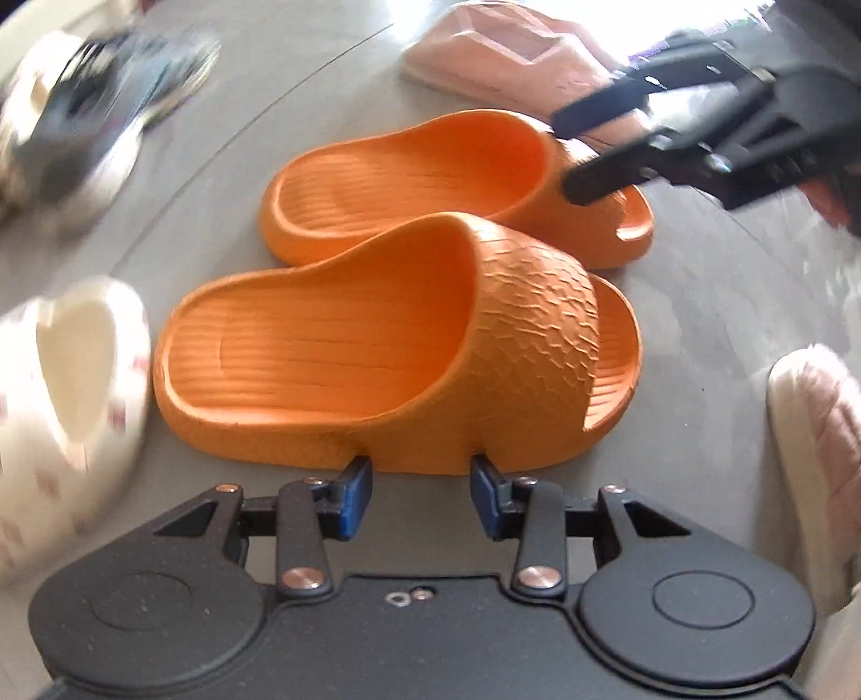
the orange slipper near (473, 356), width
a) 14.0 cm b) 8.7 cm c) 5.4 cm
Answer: b
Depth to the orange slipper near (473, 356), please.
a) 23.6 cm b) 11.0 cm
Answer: b
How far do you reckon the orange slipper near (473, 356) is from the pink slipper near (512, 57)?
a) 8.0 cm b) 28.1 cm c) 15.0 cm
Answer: b
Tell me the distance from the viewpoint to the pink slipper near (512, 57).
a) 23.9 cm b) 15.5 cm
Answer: a
